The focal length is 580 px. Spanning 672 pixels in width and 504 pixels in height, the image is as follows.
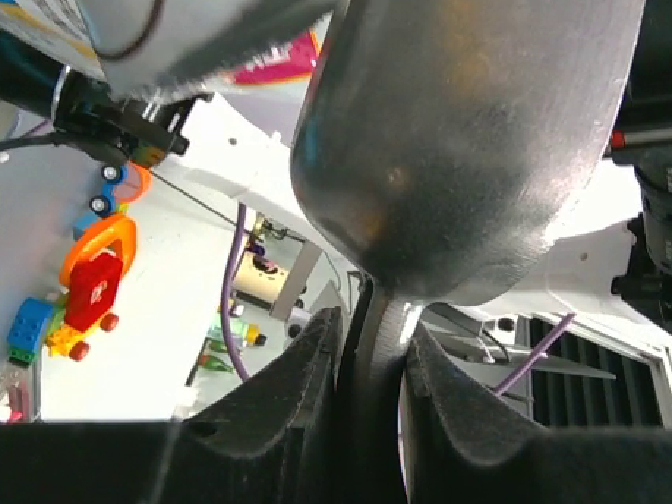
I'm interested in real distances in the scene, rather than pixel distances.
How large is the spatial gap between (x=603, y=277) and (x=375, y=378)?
13.12 inches

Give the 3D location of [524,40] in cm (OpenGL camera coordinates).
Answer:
(2.8, 3.2, -8.4)

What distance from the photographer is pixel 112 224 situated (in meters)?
0.799

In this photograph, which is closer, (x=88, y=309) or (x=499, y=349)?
(x=499, y=349)

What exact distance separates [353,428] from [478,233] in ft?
0.131

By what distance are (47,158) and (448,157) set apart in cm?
62.3

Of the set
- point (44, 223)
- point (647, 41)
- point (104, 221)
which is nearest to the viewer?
point (647, 41)

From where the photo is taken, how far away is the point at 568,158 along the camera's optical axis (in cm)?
8.9

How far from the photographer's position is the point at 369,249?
0.326ft

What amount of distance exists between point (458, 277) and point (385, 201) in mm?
19

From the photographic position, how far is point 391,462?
0.325 feet

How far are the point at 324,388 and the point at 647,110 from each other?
20.4 centimetres

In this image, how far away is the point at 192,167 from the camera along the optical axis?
42.9cm

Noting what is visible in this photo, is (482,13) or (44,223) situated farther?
(44,223)

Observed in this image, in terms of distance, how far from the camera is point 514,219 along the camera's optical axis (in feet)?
0.301

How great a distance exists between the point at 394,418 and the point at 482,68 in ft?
0.202

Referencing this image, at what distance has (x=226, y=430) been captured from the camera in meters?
0.073

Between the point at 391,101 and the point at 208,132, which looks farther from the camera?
the point at 208,132

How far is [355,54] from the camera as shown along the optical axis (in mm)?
90

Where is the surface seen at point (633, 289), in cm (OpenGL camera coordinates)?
(19.2, -2.4, -35.6)

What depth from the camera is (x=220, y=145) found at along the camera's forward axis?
436 millimetres

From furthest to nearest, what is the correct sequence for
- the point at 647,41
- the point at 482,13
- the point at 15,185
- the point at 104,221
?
the point at 104,221
the point at 15,185
the point at 647,41
the point at 482,13

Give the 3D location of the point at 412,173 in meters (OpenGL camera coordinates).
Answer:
(0.012, 0.012, -0.091)
